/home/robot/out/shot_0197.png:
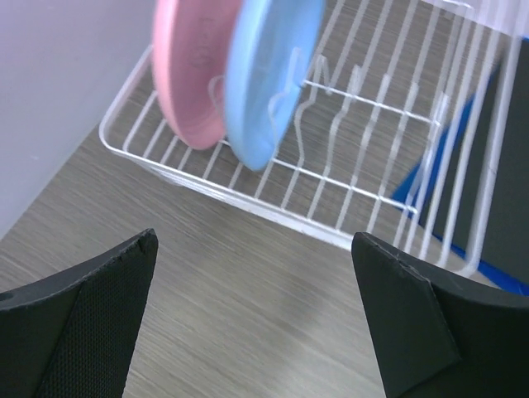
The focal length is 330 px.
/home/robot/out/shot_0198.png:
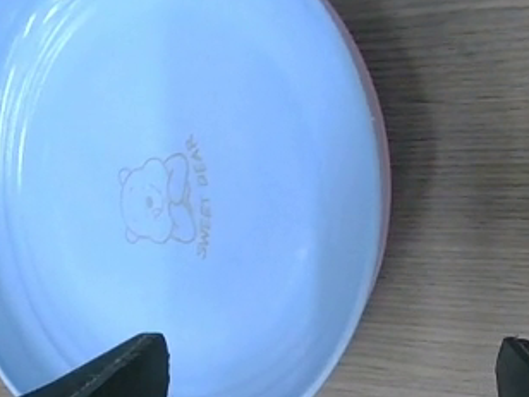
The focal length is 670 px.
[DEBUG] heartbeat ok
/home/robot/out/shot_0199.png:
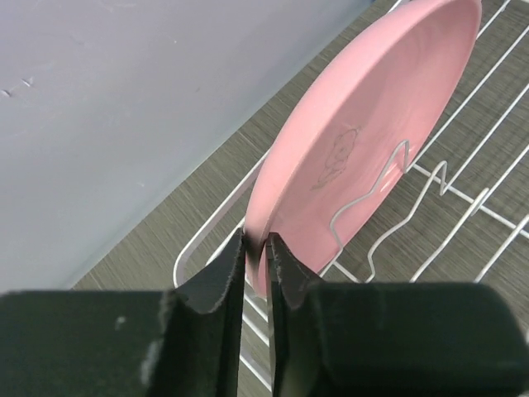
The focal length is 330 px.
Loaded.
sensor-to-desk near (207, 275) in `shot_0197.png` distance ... 0.337 meters.
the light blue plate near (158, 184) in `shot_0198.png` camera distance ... 0.264 meters.
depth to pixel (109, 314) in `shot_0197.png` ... 0.102 meters.
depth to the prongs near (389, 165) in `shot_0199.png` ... 0.232 meters.
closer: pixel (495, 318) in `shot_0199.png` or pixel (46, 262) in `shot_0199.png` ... Pixel (495, 318) in `shot_0199.png`.
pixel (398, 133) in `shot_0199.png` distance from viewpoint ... 0.215 meters.
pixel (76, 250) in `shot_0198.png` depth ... 0.286 meters.
